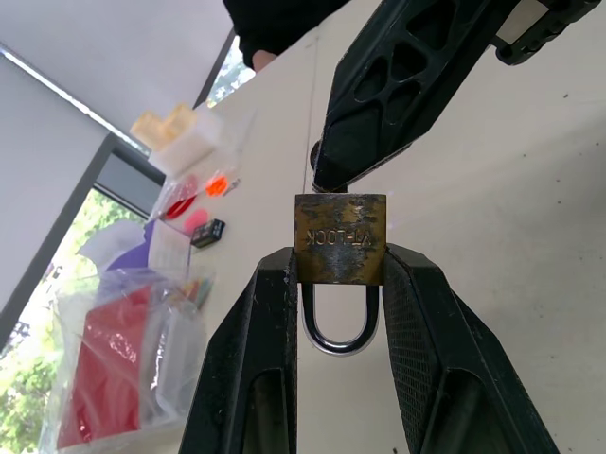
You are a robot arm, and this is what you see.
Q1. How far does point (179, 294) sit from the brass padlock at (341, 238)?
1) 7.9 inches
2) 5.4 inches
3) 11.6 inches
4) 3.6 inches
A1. 3) 11.6 inches

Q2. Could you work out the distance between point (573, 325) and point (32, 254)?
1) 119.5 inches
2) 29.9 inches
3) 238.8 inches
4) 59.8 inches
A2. 2) 29.9 inches

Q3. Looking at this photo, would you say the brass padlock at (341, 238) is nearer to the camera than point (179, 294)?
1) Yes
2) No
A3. 1) Yes

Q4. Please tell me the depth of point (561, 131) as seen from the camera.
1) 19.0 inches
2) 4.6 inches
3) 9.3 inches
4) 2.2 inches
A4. 3) 9.3 inches

